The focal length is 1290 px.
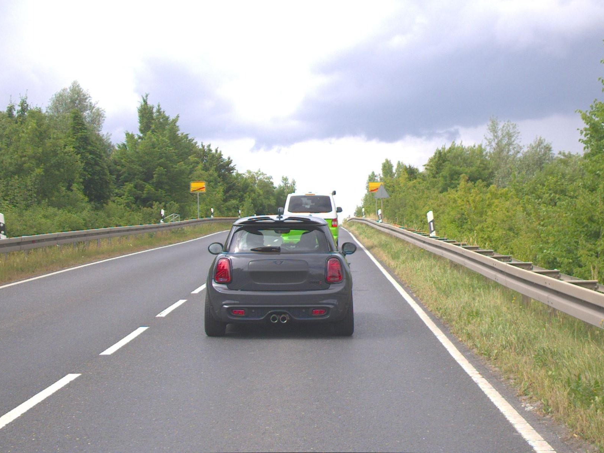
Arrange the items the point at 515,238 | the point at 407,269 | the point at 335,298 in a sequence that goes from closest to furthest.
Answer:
the point at 335,298 → the point at 407,269 → the point at 515,238

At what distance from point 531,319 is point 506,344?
2.16 m

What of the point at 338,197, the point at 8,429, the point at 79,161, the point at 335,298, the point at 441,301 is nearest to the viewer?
the point at 8,429

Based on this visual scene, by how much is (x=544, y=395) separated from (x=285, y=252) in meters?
4.73

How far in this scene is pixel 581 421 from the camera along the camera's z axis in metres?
8.82

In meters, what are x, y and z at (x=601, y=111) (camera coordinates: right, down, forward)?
(5.26, -2.01, 22.70)

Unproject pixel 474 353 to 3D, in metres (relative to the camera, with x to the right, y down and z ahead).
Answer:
(1.83, 1.33, 13.71)

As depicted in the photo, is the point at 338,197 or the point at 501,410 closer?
the point at 501,410

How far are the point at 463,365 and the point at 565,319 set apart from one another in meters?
1.94

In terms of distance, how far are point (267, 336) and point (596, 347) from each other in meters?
4.48

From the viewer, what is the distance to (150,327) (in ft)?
53.3

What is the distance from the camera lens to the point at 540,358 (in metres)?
11.9

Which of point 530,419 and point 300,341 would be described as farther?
point 300,341

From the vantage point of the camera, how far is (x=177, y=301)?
796 inches

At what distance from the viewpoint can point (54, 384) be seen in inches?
437

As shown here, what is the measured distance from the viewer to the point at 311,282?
556 inches

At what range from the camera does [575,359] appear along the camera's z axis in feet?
36.5

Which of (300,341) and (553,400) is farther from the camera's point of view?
(300,341)

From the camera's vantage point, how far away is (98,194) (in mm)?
56974

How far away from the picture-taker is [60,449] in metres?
8.18

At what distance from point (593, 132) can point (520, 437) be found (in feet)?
46.5

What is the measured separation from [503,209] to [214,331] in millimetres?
27539

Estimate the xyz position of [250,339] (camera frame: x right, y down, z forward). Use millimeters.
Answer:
(-600, 1297, 14968)
